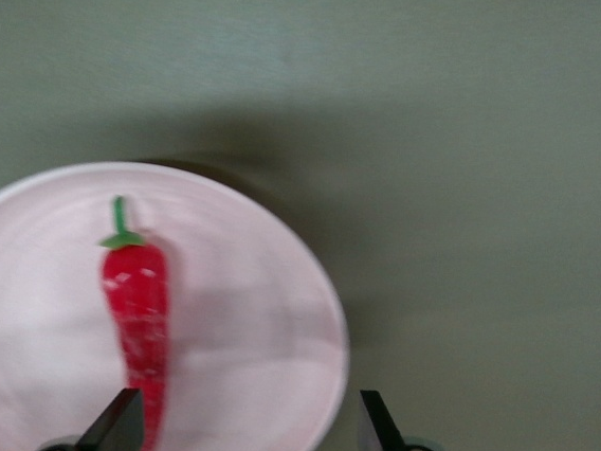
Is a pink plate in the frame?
yes
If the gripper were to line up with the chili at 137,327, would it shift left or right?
left
